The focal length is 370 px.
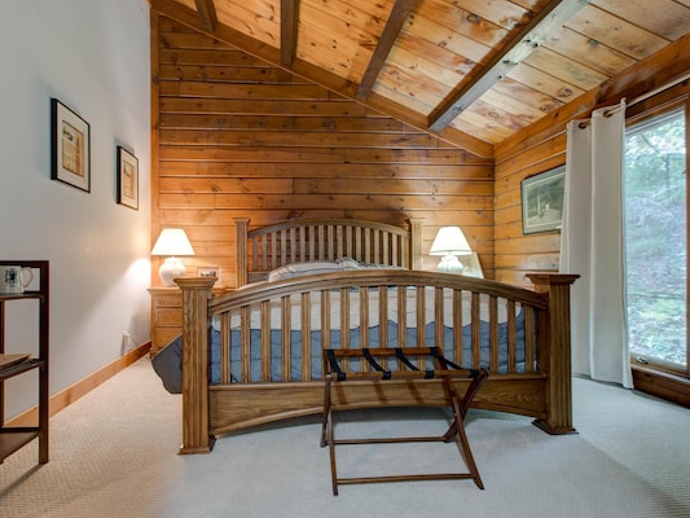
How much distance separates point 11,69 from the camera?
174cm

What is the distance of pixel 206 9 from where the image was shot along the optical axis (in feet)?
10.9

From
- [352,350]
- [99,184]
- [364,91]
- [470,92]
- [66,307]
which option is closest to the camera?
[352,350]

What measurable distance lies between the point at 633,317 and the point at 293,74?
11.9 ft

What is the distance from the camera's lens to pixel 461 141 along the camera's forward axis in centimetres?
403

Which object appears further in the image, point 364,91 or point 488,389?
point 364,91

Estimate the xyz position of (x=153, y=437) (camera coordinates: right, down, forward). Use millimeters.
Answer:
(-948, 879, 1757)

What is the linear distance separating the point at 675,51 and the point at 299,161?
2829 mm

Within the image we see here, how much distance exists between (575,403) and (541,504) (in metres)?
1.24

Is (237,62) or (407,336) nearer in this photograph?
(407,336)

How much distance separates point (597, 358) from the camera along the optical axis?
274 centimetres

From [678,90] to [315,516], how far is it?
2.98 m

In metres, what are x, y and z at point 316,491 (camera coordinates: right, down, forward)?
(-0.11, 0.85, 1.35)

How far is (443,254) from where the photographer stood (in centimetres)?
389

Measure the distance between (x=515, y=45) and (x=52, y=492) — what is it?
10.9 ft

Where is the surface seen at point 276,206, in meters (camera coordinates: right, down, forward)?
(-0.71, -0.53, 3.78)

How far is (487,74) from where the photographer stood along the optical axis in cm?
281

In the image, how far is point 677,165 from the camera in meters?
2.43

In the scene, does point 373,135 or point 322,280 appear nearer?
point 322,280

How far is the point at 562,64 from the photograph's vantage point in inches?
107

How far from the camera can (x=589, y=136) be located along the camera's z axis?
2.84 meters

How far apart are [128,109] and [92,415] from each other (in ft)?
8.23

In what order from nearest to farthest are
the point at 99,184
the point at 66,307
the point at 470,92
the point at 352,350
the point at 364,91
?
1. the point at 352,350
2. the point at 66,307
3. the point at 99,184
4. the point at 470,92
5. the point at 364,91
